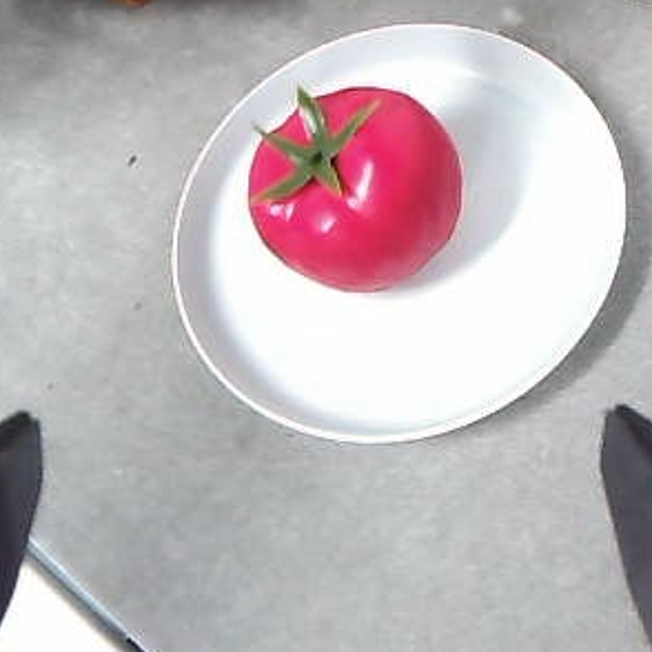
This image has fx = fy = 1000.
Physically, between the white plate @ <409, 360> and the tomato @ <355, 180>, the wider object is the white plate.
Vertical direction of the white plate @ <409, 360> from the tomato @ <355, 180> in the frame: down
